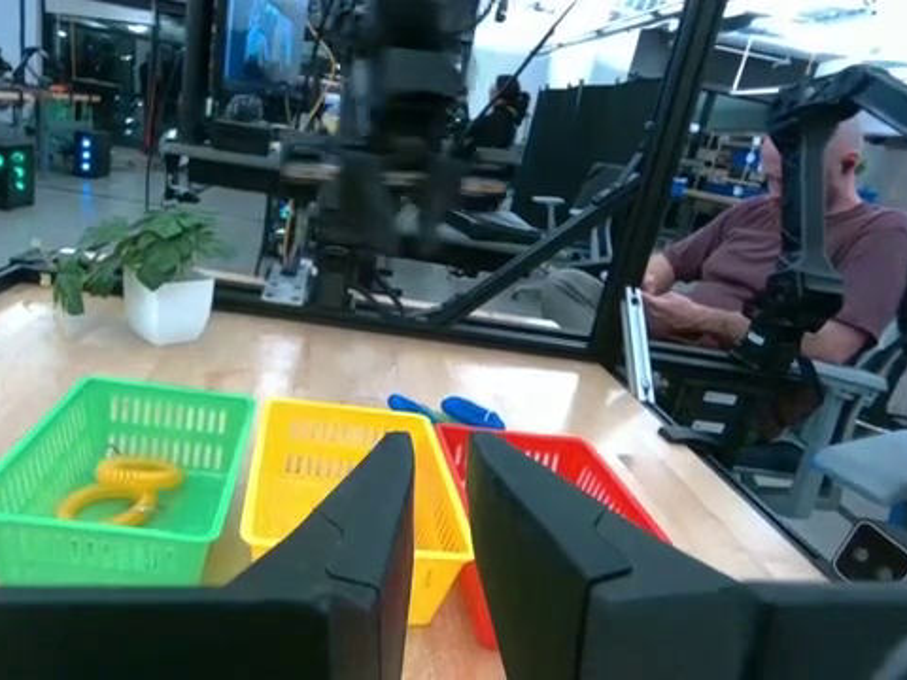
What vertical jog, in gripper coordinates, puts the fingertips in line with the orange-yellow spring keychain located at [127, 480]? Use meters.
Shift 0.143 meters down.
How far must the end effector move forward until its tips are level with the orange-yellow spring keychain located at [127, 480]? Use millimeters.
About 215 millimeters, forward only.
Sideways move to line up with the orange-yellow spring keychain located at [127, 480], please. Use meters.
Best guess: 0.158 meters to the left.
